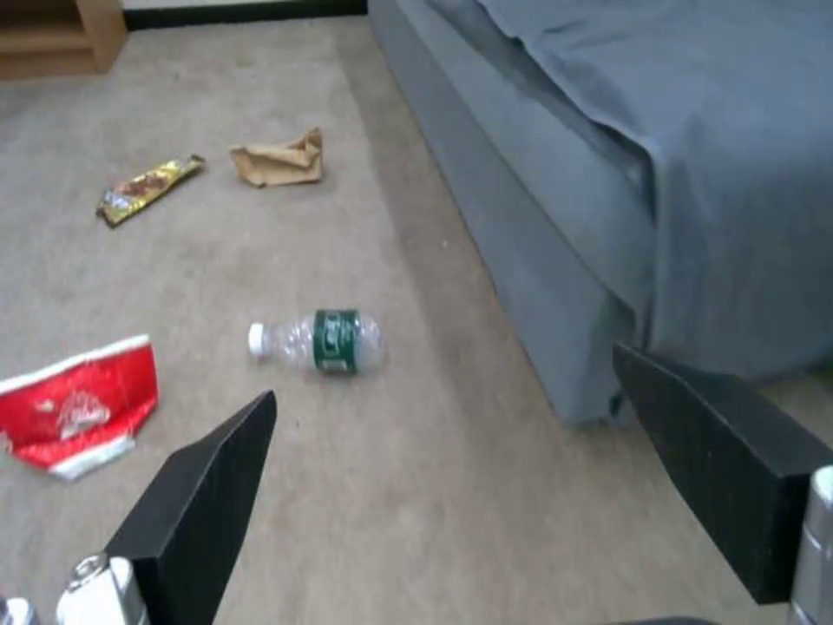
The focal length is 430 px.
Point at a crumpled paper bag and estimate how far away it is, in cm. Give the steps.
Position in the image: (280, 158)
Endpoints: (238, 173), (322, 153)
Size in pixels = sqrt((322 - 238)^2 + (173 - 153)^2) = 86 px
Real size: about 16.7 cm
Depth = focal length * real size / size in pixels = 430 * 16.7 / 86 = 83.5 cm
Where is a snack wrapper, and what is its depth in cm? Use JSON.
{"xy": [147, 187], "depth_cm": 81.5}
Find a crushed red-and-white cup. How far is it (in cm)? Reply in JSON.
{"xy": [78, 409], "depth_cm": 46.9}
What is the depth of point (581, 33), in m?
0.443
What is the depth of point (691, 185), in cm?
30.5
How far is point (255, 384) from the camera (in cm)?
55.5
